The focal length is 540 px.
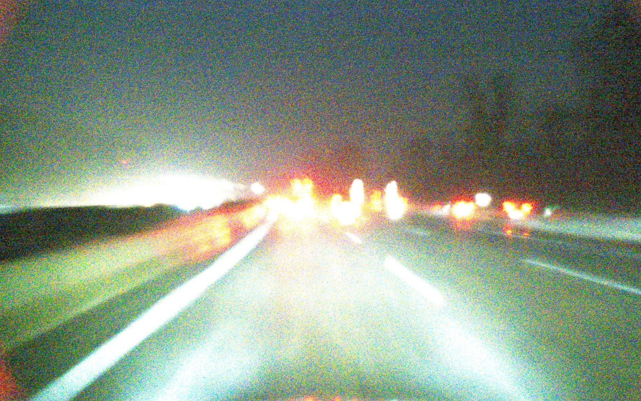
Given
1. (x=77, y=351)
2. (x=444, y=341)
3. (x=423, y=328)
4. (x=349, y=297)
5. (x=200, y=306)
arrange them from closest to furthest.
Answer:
(x=77, y=351)
(x=444, y=341)
(x=423, y=328)
(x=200, y=306)
(x=349, y=297)

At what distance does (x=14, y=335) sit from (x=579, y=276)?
988cm

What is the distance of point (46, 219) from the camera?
9.44 metres

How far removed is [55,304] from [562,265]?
34.4 feet

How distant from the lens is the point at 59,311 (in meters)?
6.58

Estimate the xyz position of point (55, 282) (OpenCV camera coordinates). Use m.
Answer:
(-3.30, 0.97, 6.77)

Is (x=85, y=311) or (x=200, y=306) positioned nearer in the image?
(x=85, y=311)

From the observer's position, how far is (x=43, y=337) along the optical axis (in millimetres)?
5967

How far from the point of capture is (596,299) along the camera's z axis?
8.33 metres

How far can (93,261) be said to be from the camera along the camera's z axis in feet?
26.0

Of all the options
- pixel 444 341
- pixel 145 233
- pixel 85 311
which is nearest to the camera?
pixel 444 341

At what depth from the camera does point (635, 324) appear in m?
6.65

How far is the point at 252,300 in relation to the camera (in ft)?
26.2

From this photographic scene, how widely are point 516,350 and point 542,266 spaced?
26.1ft

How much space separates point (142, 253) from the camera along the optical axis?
10296mm

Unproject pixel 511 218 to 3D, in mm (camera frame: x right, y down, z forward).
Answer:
(16000, 1429, 45219)

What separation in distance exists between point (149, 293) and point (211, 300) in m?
1.12

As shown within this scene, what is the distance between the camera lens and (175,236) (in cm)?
1288

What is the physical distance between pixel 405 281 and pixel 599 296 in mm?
3178

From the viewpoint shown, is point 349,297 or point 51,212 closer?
point 349,297

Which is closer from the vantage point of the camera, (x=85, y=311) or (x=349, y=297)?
(x=85, y=311)

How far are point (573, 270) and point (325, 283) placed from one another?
583 centimetres

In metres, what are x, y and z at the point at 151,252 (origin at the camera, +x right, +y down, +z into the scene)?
(-3.36, 0.99, 10.83)
